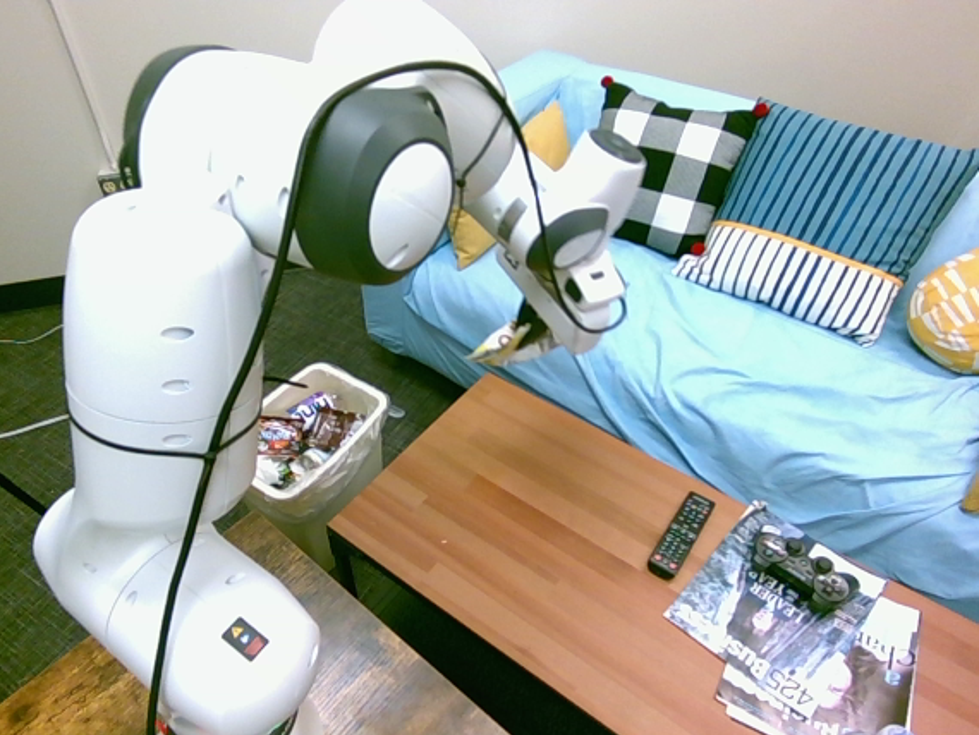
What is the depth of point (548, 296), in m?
0.873
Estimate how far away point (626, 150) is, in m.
0.703
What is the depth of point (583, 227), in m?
0.695
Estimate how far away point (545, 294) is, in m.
0.879
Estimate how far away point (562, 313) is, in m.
0.860
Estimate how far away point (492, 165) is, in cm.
50.1
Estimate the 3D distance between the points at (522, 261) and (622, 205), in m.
0.135
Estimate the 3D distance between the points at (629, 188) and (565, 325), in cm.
19.3
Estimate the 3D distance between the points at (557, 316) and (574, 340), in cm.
4.2
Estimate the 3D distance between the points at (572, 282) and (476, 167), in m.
0.341
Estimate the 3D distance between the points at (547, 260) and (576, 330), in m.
0.158
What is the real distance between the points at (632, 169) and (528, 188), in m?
0.118
